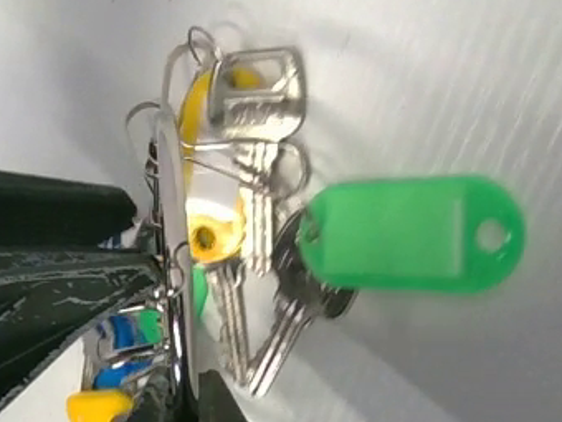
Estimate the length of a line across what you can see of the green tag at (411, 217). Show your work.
Real span ≈ 2.2 cm
Edges: (411, 179), (411, 288)
Span in pixels = 288 − 179 = 109 px
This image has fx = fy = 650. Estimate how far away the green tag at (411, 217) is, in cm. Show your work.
Distance = focal length × real span / span in pixels = 650 × 2.2 / 109 = 13.1 cm
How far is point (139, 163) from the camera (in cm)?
20.2
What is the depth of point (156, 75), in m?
0.189
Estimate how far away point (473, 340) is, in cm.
12.5
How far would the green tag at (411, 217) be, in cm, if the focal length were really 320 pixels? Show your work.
Distance = focal length × real span / span in pixels = 320 × 2.2 / 109 = 6.5 cm
